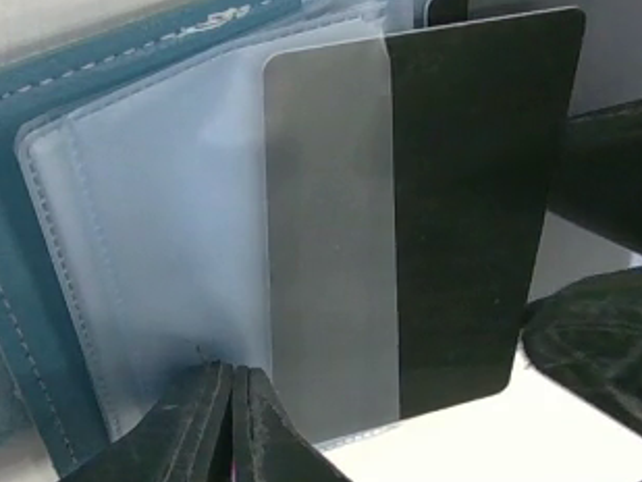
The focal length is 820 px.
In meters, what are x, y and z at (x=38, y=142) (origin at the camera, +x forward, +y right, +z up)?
(0.102, -0.036, 0.013)

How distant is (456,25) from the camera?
0.414ft

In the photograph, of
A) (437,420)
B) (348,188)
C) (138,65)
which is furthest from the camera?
(437,420)

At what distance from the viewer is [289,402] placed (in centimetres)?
15.3

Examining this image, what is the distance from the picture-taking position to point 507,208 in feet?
0.49

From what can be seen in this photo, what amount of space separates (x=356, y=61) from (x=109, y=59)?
1.42 inches

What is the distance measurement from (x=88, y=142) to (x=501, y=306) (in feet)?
0.30

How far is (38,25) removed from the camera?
10.4cm

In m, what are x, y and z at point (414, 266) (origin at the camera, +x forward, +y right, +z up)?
(0.148, 0.017, -0.005)

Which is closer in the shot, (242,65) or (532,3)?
(242,65)

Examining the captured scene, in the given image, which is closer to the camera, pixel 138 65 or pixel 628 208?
pixel 138 65

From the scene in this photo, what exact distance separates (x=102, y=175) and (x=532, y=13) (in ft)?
0.23

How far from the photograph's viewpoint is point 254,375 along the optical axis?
131mm

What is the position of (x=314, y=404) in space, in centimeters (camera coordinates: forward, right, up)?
(15.6, -0.1, -3.2)

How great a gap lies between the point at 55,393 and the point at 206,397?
0.03 meters

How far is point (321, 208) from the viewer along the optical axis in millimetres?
132

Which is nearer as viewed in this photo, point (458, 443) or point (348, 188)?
point (348, 188)

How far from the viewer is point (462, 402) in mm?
176

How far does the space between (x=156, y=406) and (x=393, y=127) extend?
0.06m

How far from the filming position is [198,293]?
0.420 ft

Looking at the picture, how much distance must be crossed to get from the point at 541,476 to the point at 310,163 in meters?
0.16

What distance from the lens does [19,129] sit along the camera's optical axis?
102mm

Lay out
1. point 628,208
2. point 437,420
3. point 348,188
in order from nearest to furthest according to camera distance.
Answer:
point 348,188, point 628,208, point 437,420
